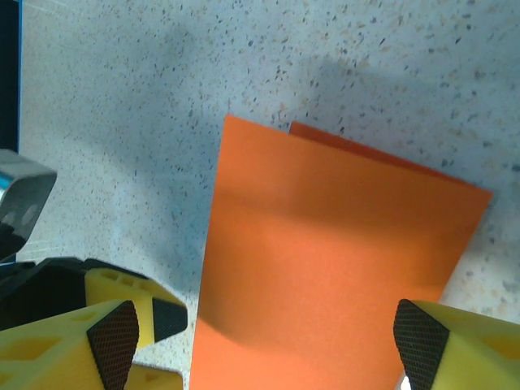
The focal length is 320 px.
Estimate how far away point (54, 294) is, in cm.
17.4
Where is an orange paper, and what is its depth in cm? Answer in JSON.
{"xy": [326, 233], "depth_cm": 12.9}
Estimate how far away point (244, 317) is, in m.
0.155
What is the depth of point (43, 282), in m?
0.171
